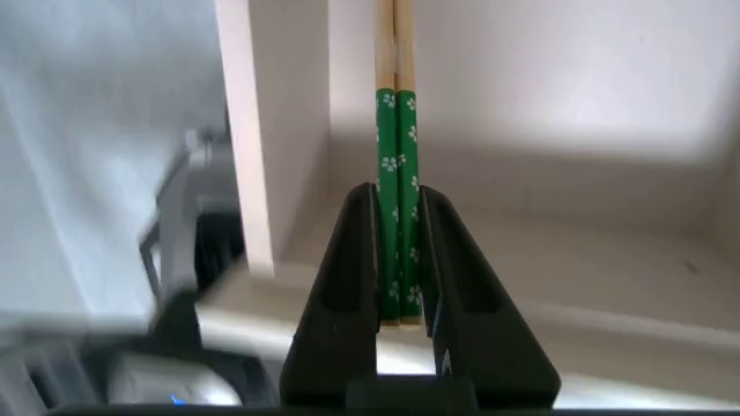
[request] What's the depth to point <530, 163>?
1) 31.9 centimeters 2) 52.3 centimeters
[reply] 1)
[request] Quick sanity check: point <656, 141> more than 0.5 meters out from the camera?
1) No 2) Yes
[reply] 1)
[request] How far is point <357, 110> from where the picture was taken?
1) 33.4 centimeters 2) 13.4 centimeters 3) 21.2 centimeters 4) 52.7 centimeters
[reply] 1)
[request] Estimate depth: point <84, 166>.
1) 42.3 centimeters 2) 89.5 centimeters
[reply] 2)
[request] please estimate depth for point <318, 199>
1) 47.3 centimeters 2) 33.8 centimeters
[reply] 2)
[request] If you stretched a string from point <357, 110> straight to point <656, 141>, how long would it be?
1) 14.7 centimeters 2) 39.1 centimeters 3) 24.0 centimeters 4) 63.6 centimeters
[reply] 3)
